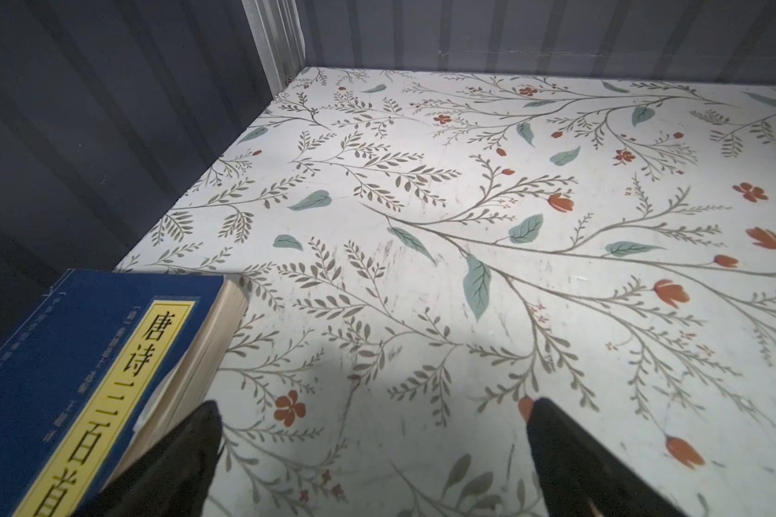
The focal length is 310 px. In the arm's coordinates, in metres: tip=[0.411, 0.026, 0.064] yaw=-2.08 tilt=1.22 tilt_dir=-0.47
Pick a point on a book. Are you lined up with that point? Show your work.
Book: at (73, 370)
Spot straight below the gripper: (384, 457)
Error right in the image ≈ -0.152 m
Error up in the image ≈ 0.036 m
Image right, in the arm's axes = (cos(yaw), sin(yaw)) = (cos(-2.08), sin(-2.08)) = (-0.487, -0.873)
Image up, in the arm's axes = (-sin(yaw), cos(yaw)) = (0.873, -0.487)
Move = error right × image right + error up × image up = -0.152 × (-0.487, -0.873) + 0.036 × (0.873, -0.487) = (0.105, 0.115) m
New position = tip + move = (0.411, 0.026) + (0.105, 0.115) = (0.516, 0.141) m
Distance to move = √(0.105² + 0.115²) = 0.156 m
Lined up (within 0.02 m)? 0.156 ≥ 0.02, so no
